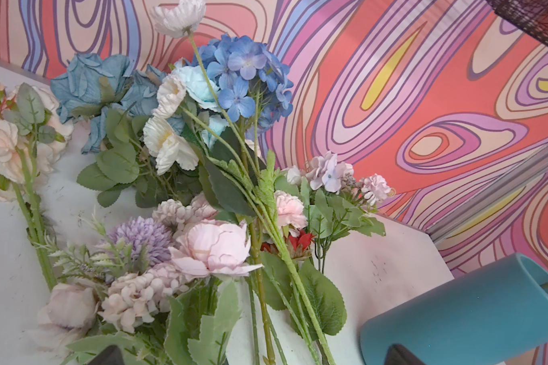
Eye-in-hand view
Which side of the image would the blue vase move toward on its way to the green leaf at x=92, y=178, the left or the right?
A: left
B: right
A
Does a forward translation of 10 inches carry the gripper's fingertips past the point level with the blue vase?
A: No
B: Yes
B
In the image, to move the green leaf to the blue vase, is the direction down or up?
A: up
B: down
B
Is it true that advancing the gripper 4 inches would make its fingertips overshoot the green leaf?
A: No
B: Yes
A
